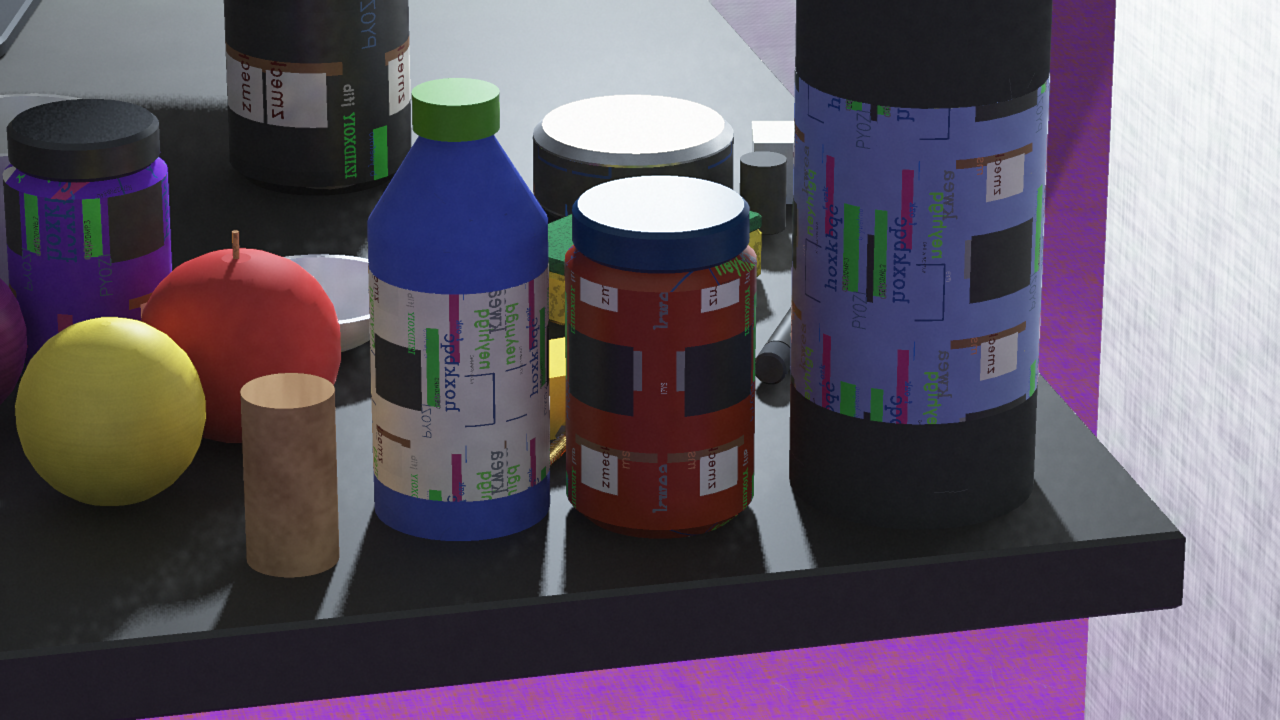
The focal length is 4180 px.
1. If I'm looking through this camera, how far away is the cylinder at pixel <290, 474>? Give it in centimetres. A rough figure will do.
141 centimeters
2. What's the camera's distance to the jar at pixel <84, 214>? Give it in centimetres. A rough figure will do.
153 centimeters
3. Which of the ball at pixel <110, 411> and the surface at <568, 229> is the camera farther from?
the surface at <568, 229>
